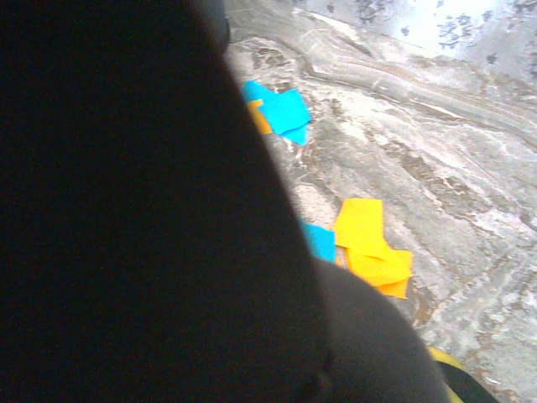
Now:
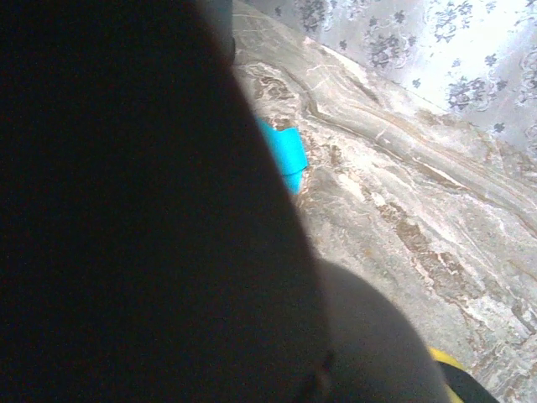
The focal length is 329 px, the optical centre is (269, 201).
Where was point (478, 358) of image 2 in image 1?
[491, 262]
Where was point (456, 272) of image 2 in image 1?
[462, 192]
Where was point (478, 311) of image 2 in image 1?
[488, 222]
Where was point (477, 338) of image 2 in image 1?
[488, 246]
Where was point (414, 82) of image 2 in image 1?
[402, 31]
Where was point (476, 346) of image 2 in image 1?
[488, 252]
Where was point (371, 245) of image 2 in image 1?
[379, 179]
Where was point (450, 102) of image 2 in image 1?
[440, 44]
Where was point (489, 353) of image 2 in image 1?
[501, 256]
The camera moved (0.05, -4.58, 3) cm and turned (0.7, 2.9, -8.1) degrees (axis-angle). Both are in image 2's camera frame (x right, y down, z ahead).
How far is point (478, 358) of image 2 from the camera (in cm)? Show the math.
Match in image 1: (491, 262)
Lens distortion: small
With the camera's turn undone = (491, 262) rotated by (-0.7, -2.9, 8.1) degrees = (458, 293)
Parallax in y = 293 − 358 = -65 px
Pixels from centre = 293 − 201 = 92 px
Depth = (focal length × move down − pixels from centre × move ahead) ÷ parallax = (329 × (-4.58) − 92 × 3) ÷ (-65) = (-1506.82 − 276) ÷ (-65) = -1782.82 ÷ (-65) = 27.4 cm
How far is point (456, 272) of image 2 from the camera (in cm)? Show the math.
Match in image 1: (462, 192)
Lens distortion: small
With the camera's turn undone = (462, 192) rotated by (-0.7, -2.9, 8.1) degrees = (439, 222)
Parallax in y = 222 − 272 = -50 px
Pixels from centre = 222 − 201 = 21 px
Depth = (focal length × move down − pixels from centre × move ahead) ÷ parallax = (329 × (-4.58) − 21 × 3) ÷ (-50) = (-1506.82 − 63) ÷ (-50) = -1569.82 ÷ (-50) = 31.4 cm
